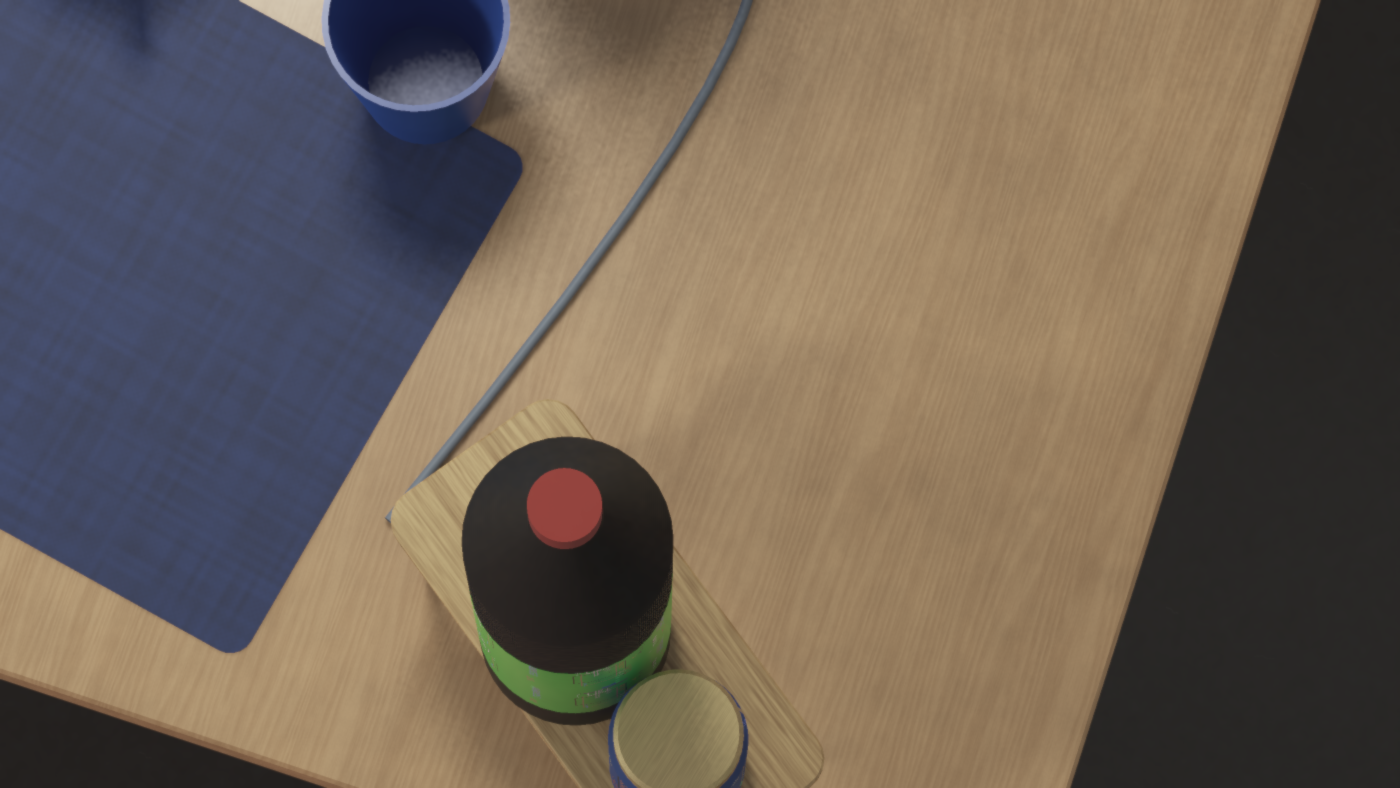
The jar seen at (678,734) appears at a camera distance of 2.17 meters.
The estimated depth of the bottle seen at (569,577) from the camera is 2.01 meters.
The estimated depth of point (727,702) from the camera is 2.18 meters.
The cup seen at (418,60) lies at roughly 2.43 meters from the camera.
